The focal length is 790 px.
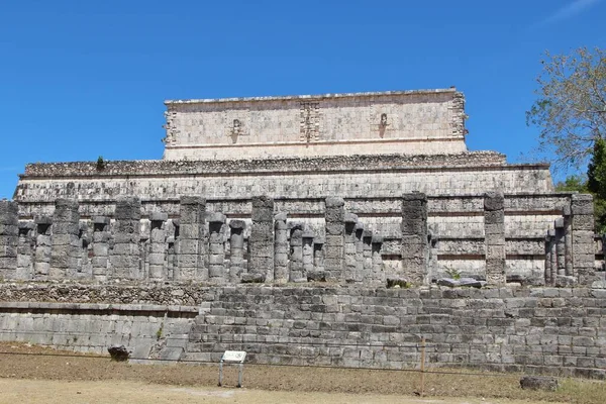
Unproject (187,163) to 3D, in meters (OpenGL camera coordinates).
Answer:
(-5.28, 1.78, -36.25)

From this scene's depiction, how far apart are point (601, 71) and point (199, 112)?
782 inches

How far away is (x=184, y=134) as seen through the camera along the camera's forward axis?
41031 millimetres

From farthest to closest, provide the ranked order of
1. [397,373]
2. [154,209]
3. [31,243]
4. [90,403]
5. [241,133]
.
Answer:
[241,133], [154,209], [31,243], [397,373], [90,403]

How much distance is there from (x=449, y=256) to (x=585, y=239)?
11.5 m

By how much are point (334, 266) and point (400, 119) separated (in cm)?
2090

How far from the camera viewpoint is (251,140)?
132 feet

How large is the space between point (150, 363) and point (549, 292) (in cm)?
764

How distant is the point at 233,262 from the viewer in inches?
822

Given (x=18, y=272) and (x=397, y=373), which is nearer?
(x=397, y=373)

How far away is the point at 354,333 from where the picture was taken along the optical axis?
48.8 ft

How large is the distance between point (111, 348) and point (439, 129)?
25934mm

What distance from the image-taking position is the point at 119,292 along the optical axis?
17.8 metres

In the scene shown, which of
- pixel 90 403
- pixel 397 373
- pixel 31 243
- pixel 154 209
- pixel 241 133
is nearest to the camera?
pixel 90 403

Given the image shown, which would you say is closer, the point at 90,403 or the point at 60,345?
the point at 90,403

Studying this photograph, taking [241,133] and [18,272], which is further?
[241,133]

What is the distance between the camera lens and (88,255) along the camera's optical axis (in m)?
30.5

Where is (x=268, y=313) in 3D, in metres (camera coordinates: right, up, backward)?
(-0.69, -2.19, -15.61)

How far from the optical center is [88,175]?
37000 millimetres

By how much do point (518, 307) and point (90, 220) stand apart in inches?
937

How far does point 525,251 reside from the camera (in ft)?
96.8

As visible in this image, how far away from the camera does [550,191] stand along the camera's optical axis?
3162 centimetres

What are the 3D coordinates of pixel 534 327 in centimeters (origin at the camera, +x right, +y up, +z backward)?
(420, -228, -1438)
